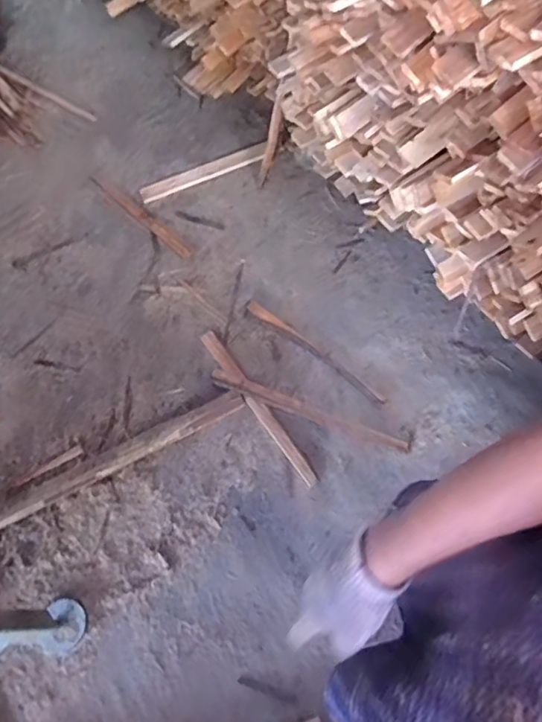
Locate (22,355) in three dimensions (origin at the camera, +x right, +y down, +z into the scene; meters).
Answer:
(-0.735, -0.017, 1.684)

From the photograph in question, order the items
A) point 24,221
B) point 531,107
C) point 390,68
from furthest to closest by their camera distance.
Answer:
1. point 24,221
2. point 390,68
3. point 531,107

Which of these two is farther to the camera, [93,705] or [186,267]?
[186,267]

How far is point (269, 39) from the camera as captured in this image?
5.234 feet

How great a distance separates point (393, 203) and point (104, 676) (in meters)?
1.261

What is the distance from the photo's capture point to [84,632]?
1356 millimetres

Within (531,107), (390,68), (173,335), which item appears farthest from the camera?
(173,335)

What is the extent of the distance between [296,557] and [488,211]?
907 millimetres

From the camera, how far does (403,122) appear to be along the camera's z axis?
1.169 meters

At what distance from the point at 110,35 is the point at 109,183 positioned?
731mm

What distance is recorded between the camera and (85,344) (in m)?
1.682

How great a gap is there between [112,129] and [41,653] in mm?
1653

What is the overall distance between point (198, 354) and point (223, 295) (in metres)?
0.211

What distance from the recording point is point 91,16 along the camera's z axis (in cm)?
224.9

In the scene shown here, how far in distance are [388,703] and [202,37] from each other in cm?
181.4

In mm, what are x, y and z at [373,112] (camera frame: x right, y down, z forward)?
(210, -508, 1165)

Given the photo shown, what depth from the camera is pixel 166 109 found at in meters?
2.024

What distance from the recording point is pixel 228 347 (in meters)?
1.640

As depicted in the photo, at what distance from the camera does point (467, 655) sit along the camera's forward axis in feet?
1.304

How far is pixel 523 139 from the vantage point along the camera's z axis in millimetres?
929

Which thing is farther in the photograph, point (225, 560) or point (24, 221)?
point (24, 221)

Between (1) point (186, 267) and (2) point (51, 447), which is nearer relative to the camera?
(2) point (51, 447)

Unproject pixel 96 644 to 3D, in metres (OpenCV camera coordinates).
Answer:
(-0.414, 0.671, 1.348)
